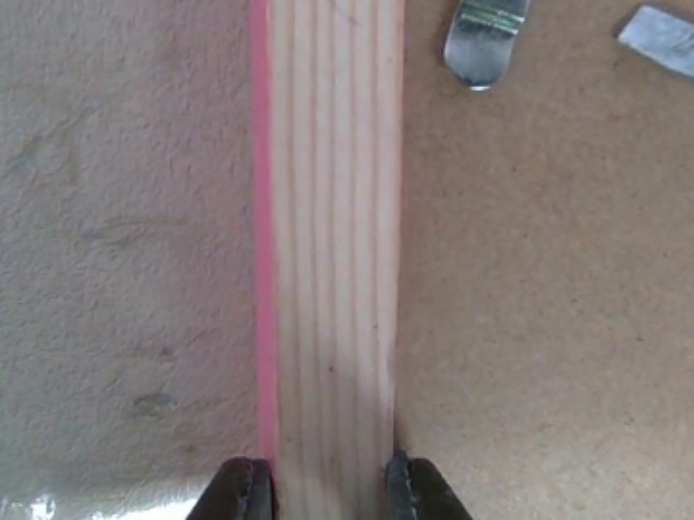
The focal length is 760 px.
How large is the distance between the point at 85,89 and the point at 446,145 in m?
0.044

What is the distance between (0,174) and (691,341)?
0.092 metres

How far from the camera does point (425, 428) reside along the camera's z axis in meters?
0.099

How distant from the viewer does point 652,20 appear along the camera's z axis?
9.1 centimetres

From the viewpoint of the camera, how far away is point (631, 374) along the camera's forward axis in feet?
0.334

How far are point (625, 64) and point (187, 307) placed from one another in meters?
0.063

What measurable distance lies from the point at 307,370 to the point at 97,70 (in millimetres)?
44

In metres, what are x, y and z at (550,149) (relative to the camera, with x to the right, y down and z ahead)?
(0.025, -0.014, 0.092)

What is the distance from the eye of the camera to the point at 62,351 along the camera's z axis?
0.319 ft

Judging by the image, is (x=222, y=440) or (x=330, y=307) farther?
(x=222, y=440)

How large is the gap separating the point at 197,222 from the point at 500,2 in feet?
0.150

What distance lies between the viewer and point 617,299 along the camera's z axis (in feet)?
0.324

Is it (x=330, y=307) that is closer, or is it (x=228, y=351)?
(x=330, y=307)

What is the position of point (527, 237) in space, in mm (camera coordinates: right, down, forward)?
(22, -3, 95)

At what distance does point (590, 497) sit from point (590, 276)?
3.2cm

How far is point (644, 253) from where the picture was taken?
0.322 feet

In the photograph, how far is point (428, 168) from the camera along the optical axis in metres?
0.090

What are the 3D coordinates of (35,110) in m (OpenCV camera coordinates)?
(-0.038, -0.018, 0.089)

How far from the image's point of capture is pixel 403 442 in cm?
9.9

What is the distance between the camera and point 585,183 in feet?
0.310
